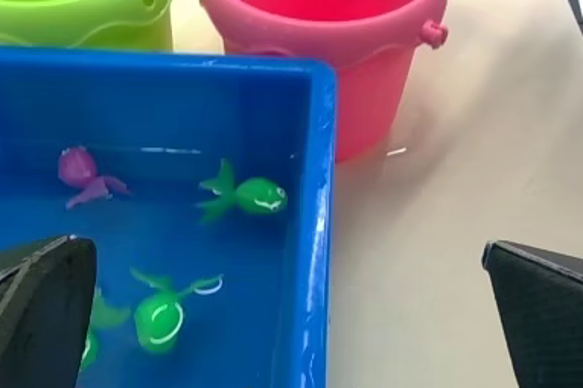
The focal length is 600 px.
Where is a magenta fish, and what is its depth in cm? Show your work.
Pixel: (78, 165)
Edge pixels: (85, 147), (97, 197)
Size in pixels = √((97 - 85)² + (197 - 147)²) = 51 px
Physical size ≈ 2.4 cm
Distance = focal length × physical size / size in pixels = 600 × 2.4 / 51 = 28.2 cm
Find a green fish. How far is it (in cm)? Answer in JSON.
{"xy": [256, 195], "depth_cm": 26.1}
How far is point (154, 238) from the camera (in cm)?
26.6
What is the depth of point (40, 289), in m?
0.074
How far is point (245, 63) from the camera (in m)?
0.241
